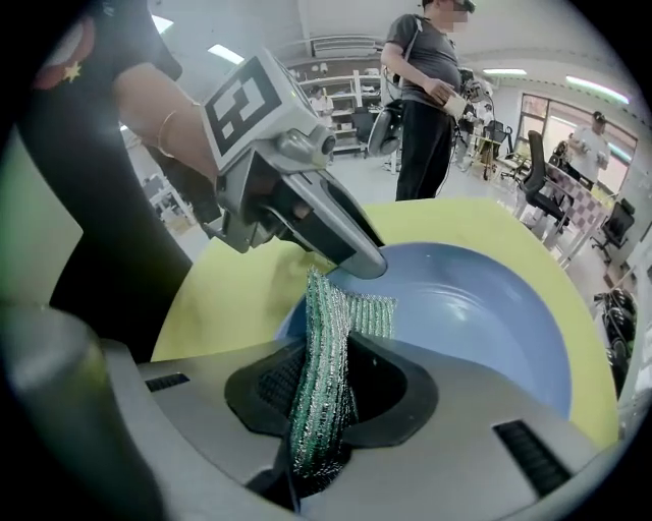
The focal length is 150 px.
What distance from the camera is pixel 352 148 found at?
328.5 cm

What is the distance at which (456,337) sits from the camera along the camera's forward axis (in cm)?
11.5

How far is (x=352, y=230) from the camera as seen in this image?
0.113m

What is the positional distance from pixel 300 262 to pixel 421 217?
0.673 feet

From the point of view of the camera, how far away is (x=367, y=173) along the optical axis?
7.995 feet

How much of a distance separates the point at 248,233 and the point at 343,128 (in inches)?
173.68

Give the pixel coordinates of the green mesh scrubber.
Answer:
[323,356]

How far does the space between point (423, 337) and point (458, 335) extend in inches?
1.55

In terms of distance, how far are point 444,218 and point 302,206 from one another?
0.242m

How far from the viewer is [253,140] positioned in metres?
0.083

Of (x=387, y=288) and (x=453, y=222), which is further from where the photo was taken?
(x=453, y=222)

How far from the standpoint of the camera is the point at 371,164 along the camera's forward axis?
8.867 ft

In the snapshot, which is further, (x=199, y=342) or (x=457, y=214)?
(x=457, y=214)

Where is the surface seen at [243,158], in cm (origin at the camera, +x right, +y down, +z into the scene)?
(-6.1, -7.0, 8.5)

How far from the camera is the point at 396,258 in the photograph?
0.142 metres

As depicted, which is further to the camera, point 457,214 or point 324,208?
point 457,214

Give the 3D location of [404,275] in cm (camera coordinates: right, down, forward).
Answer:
(6.8, 1.5, 13.9)

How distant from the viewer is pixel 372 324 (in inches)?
4.62
